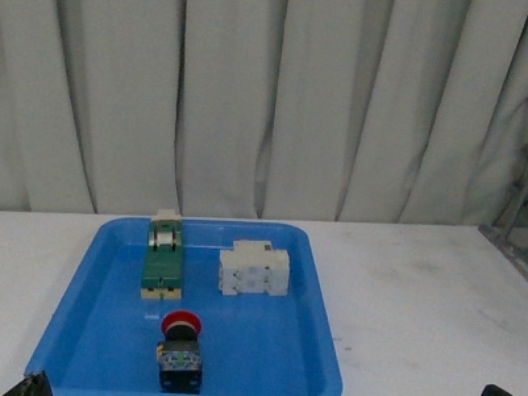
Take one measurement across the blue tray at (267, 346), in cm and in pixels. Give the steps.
Real size ≈ 26.2 cm
Edges: (57, 308), (327, 321)
Size in the image = sqrt((327 - 57)^2 + (321 - 308)^2) = 270 px
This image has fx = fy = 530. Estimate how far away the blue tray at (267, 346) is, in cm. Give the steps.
Depth = focal length * real size / size in the image = 530 * 26.2 / 270 = 51.4 cm
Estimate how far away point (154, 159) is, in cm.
70.8
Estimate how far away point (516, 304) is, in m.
0.593
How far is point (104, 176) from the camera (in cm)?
72.7
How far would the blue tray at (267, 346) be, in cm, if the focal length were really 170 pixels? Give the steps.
Depth = focal length * real size / size in the image = 170 * 26.2 / 270 = 16.5 cm
